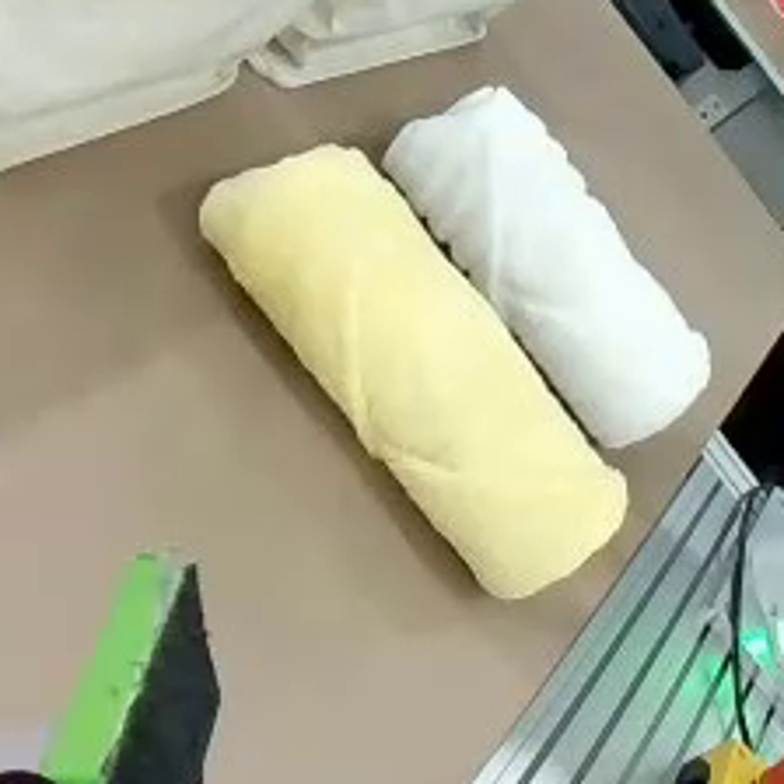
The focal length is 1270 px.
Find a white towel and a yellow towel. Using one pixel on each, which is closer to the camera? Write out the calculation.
White towel: pixel (484, 173), depth ≈ 66.6 cm
Yellow towel: pixel (397, 337), depth ≈ 52.7 cm
Compare the depths: 52.7 < 66.6
Answer: yellow towel
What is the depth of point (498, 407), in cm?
53.4
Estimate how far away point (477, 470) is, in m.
0.524
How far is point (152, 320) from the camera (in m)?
0.504
